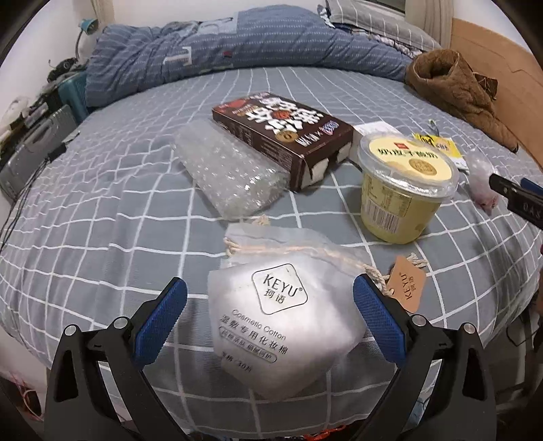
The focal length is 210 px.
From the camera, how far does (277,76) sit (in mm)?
541

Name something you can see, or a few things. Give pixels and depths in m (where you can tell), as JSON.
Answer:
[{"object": "translucent cotton-pad pouch", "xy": [278, 322], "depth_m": 0.092}, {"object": "grey case", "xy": [31, 149]}, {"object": "grey checked bed", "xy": [102, 210], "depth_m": 0.187}, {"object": "yellow lidded cup", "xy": [404, 183], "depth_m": 0.110}, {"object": "brown tag", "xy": [406, 288], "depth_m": 0.121}, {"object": "brown box", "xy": [282, 136], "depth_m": 0.182}]

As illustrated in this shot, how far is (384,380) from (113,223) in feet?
0.891

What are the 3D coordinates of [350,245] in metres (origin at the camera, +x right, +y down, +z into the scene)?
(0.062, 0.017, 0.154)

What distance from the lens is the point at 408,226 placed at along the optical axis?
132 mm

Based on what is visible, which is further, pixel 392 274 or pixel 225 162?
pixel 225 162

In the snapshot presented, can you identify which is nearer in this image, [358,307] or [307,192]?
[358,307]

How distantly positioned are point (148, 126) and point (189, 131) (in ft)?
0.702

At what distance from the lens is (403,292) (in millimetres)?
120

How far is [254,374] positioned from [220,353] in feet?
0.066

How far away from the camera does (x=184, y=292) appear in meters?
0.108

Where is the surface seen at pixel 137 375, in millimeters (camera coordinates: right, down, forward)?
(-39, 45, 40)

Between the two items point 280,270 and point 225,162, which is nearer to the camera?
point 280,270

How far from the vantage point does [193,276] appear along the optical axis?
14.0 cm

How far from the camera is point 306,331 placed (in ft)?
0.299

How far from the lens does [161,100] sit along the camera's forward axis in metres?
0.475

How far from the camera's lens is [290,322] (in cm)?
9.3

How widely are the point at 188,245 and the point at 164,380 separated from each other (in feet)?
0.351
